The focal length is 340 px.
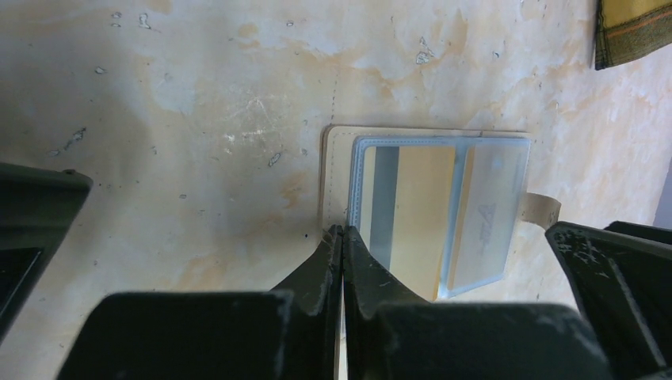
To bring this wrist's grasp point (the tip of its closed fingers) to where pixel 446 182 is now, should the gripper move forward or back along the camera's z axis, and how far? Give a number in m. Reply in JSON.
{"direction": "forward", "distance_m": 0.038}

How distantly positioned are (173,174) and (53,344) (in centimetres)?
6.3

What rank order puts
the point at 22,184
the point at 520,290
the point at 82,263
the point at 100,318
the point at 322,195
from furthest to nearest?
1. the point at 520,290
2. the point at 322,195
3. the point at 82,263
4. the point at 22,184
5. the point at 100,318

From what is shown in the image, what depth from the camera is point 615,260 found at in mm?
153

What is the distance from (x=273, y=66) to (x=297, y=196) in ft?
0.167

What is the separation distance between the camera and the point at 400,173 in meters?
0.166

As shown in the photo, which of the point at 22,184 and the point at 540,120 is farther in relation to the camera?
the point at 540,120

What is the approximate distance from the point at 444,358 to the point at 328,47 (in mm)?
125

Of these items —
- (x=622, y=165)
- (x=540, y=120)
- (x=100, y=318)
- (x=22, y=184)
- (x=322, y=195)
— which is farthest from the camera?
(x=622, y=165)

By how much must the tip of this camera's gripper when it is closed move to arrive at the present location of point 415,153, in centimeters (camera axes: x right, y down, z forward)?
(3.6, -3.7, 1.9)

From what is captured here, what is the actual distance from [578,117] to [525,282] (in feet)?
0.445

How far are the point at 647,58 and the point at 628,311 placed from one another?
28.5 cm

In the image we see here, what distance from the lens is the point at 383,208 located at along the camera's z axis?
0.166 m

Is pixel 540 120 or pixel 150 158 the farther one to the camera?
pixel 540 120

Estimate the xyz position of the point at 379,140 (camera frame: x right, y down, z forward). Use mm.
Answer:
(17, -22, 155)

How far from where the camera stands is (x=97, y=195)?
10.2 cm

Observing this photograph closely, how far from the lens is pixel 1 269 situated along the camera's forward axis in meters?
0.068

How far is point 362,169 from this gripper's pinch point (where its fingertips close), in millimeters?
30

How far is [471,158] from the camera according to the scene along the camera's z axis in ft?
0.638

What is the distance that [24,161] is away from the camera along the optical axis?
91 mm

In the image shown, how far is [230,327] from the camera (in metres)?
0.031

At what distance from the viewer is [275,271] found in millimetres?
143

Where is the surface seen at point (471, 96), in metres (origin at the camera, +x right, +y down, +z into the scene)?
(0.071, -0.051, 0.186)

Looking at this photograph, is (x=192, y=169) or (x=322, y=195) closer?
(x=192, y=169)

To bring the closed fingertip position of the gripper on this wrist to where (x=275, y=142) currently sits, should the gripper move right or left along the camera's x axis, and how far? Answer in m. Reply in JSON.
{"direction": "left", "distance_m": 0.025}

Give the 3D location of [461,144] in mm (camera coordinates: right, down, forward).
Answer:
(66, -25, 187)

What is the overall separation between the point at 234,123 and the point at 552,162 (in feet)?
0.779
